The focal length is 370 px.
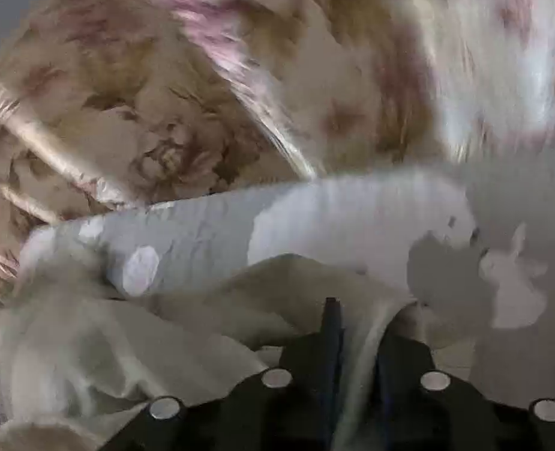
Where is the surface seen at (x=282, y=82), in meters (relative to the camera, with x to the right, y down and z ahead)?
(0.001, -0.117, 0.290)

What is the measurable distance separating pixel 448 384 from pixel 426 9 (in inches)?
11.23

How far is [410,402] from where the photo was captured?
0.07 meters

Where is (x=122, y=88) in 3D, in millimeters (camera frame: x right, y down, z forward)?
(-173, -141, 354)

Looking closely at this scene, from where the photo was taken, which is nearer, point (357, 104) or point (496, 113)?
point (496, 113)

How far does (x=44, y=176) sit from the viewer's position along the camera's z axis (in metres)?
0.50

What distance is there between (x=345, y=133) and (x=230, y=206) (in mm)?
132

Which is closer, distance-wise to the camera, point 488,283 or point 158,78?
point 488,283

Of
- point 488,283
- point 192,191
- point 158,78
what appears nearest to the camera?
point 488,283

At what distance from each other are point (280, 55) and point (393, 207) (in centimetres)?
14.7

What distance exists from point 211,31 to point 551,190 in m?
0.27

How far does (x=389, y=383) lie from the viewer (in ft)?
0.25

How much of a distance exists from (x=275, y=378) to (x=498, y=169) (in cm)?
22.9

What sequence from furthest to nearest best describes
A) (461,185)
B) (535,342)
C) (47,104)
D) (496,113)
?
(47,104), (496,113), (461,185), (535,342)

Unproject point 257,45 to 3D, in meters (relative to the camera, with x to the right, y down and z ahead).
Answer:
(-0.020, -0.134, 0.257)

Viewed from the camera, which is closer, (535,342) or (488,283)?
(535,342)

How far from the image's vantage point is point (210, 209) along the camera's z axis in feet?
1.18

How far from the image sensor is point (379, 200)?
10.58 inches

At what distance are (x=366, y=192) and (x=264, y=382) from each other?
221 mm

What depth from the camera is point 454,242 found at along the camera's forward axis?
223mm

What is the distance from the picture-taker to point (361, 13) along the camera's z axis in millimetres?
261

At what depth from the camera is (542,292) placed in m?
0.18

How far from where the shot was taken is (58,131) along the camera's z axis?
13.06 inches
